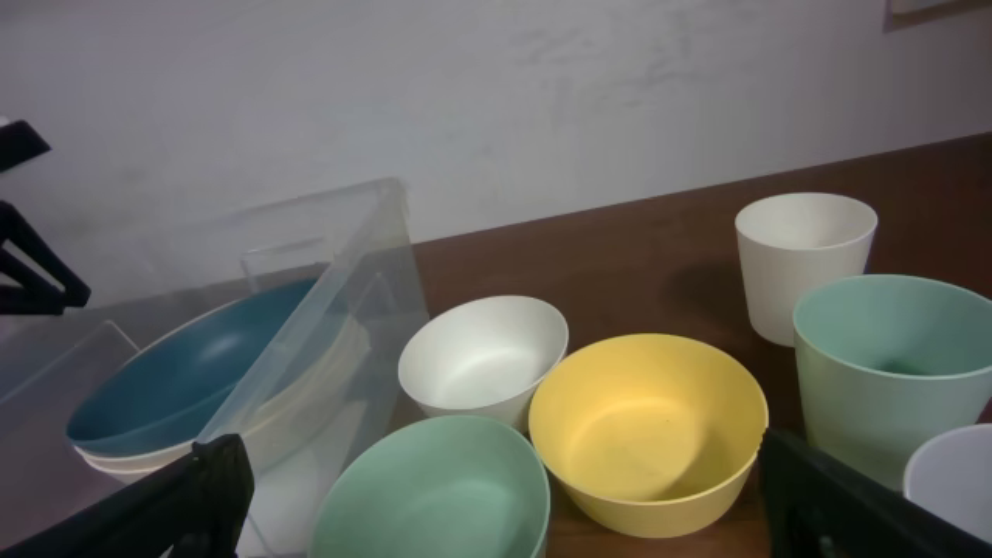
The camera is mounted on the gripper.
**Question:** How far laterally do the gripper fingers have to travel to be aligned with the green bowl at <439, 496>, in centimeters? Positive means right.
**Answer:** -3.2

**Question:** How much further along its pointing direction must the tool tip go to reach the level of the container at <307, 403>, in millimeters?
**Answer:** 151

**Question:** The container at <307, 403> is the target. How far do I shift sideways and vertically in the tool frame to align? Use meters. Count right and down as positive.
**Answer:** [-0.103, 0.108]

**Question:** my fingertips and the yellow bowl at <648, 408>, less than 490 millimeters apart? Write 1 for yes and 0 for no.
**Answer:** 1

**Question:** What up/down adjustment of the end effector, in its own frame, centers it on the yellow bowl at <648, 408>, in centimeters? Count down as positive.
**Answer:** 13.6

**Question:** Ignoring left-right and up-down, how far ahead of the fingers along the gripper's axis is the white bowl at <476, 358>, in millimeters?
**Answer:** 266

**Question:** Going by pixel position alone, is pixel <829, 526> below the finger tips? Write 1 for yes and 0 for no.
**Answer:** 1

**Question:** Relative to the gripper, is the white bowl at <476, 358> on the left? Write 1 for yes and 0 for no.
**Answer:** 1

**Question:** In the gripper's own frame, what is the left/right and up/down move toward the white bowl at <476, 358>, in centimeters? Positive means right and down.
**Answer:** [-1.4, 15.5]

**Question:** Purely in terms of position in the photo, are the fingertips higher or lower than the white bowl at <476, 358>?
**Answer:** lower

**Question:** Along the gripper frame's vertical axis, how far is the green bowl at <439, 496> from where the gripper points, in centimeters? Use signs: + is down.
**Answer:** 17.0

